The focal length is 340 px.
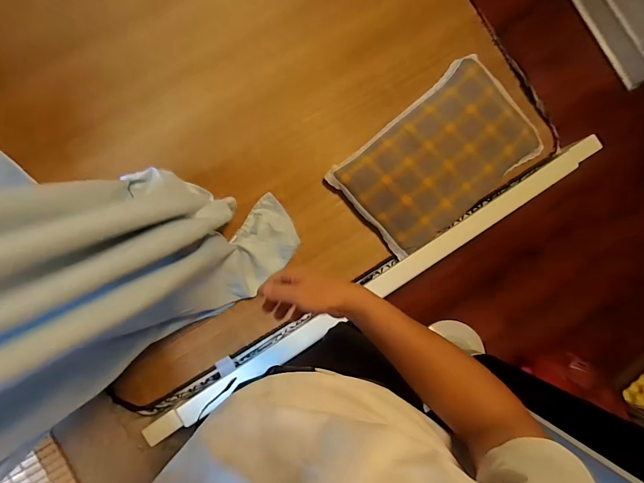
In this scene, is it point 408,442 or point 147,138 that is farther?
point 147,138

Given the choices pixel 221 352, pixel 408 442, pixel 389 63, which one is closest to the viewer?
pixel 408 442

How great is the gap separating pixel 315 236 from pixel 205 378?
497 millimetres

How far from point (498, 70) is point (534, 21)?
33.75 inches

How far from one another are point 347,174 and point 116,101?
0.673m

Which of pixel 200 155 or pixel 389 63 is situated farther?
pixel 389 63

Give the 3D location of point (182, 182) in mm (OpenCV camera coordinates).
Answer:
(-332, -141, 813)

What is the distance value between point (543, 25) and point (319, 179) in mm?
1457

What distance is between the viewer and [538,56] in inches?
66.19

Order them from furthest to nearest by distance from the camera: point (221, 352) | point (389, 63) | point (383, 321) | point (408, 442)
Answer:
point (389, 63), point (221, 352), point (383, 321), point (408, 442)

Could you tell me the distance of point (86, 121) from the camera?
92.8 cm

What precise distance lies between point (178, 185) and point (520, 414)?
0.767 metres

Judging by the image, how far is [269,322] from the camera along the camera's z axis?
3.121 feet

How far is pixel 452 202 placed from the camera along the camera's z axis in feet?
3.148

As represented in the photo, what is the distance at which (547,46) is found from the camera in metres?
1.641

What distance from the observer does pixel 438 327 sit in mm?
1375

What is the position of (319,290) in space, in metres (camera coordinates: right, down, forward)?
(-0.003, 0.068, 0.474)

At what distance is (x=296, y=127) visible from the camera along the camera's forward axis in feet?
3.298

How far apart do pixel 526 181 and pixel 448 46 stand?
481 millimetres

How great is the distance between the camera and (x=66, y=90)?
3.037 ft

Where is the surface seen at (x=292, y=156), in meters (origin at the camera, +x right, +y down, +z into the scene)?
(-0.086, -0.248, 1.005)

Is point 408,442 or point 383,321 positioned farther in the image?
point 383,321

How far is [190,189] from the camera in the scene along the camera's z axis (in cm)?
80.6
